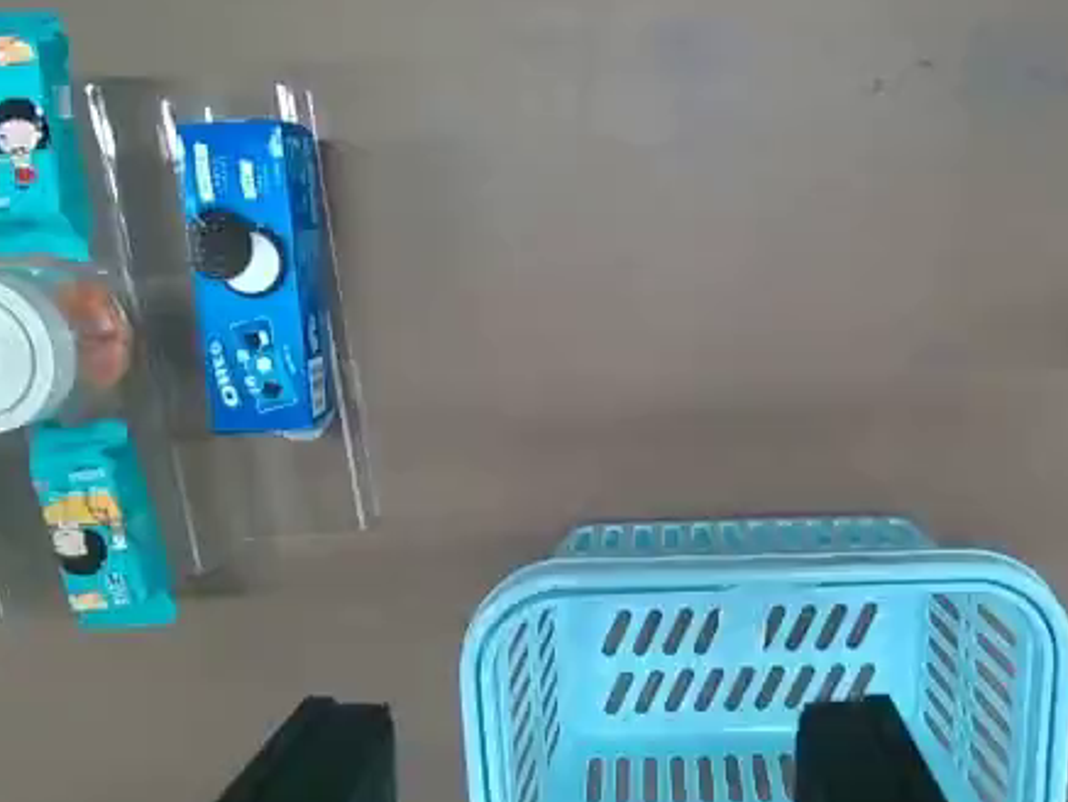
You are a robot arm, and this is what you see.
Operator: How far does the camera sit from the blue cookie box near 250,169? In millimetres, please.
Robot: 521 mm
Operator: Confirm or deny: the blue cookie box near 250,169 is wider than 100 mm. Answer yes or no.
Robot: No
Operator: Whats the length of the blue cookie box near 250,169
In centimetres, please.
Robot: 17.4 cm
